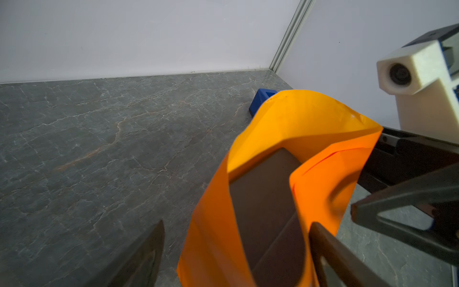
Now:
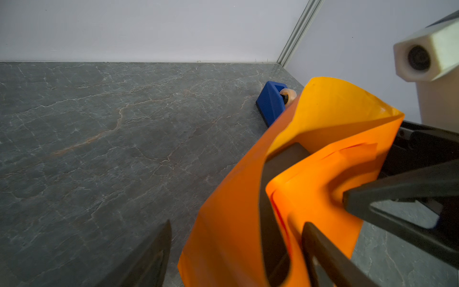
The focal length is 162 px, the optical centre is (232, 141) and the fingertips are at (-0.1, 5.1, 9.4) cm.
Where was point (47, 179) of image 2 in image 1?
[51, 193]
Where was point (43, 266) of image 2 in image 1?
[49, 276]
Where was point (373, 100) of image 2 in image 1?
[343, 108]
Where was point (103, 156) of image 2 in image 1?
[103, 168]
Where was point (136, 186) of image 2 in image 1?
[135, 196]
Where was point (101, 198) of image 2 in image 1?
[102, 209]
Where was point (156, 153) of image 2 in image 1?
[153, 164]
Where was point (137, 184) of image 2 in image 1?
[136, 194]
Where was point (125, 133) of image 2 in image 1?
[123, 146]
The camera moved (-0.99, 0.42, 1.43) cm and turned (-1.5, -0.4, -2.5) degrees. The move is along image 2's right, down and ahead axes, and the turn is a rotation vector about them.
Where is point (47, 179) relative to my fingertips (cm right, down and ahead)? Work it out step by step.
In image 1: (51, 193)
Lens distortion: small
With the camera's turn undone = (51, 193) rotated by (1.5, 0.4, 2.5) degrees = (53, 180)
Parallax in x = 53 - 47 = 6 px, too small to triangulate
Depth by eye: about 18.8 cm
Right of the camera: about -21.6 cm
Down from the camera: about 4.1 cm
From the fingertips = (right, down, depth) - fingertips = (-21.6, 4.1, 18.8) - (-0.1, 5.1, 9.4) = (-21.5, -1.0, 9.4) cm
Would the fingertips close on that exact spot? no
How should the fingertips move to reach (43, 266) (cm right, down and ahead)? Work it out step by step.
In image 1: (49, 276)
Lens distortion: small
With the camera's turn undone = (49, 276) rotated by (1.5, 0.4, 2.5) degrees = (50, 260)
Parallax in x = 50 - 43 = 7 px, too small to triangulate
Depth by eye: about 14.9 cm
Right of the camera: about -17.4 cm
Down from the camera: about 10.8 cm
From the fingertips = (right, down, depth) - fingertips = (-17.4, 10.8, 14.9) - (-0.1, 5.1, 9.4) = (-17.3, 5.7, 5.5) cm
Would the fingertips close on that exact spot? no
